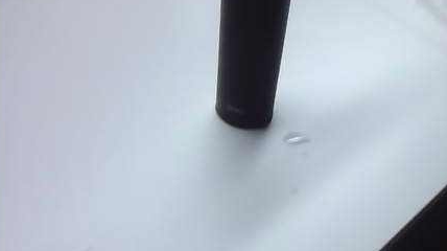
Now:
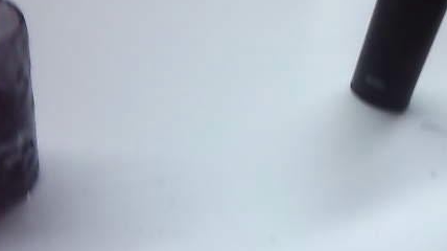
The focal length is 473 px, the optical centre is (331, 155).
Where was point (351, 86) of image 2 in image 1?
[216, 110]
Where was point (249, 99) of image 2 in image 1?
[120, 156]
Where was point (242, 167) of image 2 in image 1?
[125, 238]
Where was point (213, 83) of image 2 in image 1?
[82, 146]
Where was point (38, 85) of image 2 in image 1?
out of view
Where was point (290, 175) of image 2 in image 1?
[170, 232]
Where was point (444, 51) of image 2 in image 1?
[306, 32]
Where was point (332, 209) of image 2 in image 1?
out of view
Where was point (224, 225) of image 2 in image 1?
out of view
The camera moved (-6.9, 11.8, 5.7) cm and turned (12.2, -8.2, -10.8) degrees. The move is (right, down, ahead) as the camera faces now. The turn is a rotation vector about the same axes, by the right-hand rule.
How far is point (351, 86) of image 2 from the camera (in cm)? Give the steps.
In image 1: (216, 110)
Lens distortion: small
Corrected for the turn = (216, 110) rotated by (-12.2, 8.2, 10.8) degrees = (286, 197)
Parallax in y = 197 - 86 = 111 px
Pixels from centre = 197 - 155 = 42 px
Depth = (focal length * move down - pixels from centre * move ahead) / parallax = (473 * 11.8 - 42 * 5.7) / 111 = (5581.4 - 239.4) / 111 = 5342 / 111 = 48.1 cm
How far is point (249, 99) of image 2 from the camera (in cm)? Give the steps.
In image 1: (120, 156)
Lens distortion: small
Corrected for the turn = (120, 156) rotated by (-12.2, 8.2, 10.8) degrees = (188, 223)
Parallax in y = 223 - 99 = 124 px
Pixels from centre = 223 - 155 = 68 px
Depth = (focal length * move down - pixels from centre * move ahead) / parallax = (473 * 11.8 - 68 * 5.7) / 124 = (5581.4 - 387.6) / 124 = 5193.8 / 124 = 41.9 cm
